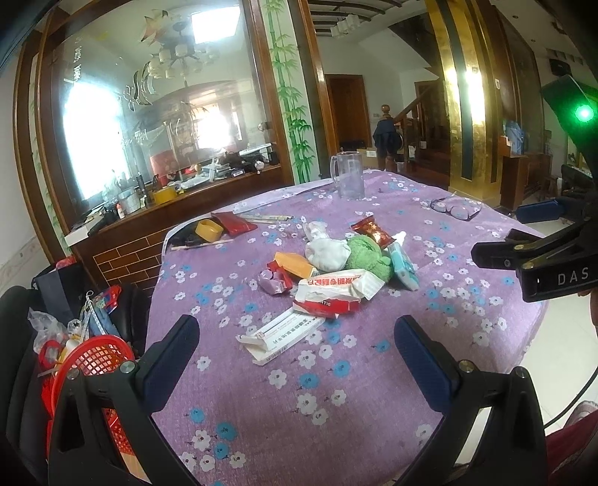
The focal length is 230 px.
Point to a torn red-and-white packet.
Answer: x=336, y=294
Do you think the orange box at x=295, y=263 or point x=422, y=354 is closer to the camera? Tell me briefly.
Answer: Point x=422, y=354 is nearer the lens.
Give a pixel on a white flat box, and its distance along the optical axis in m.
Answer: x=280, y=333, 0.288 m
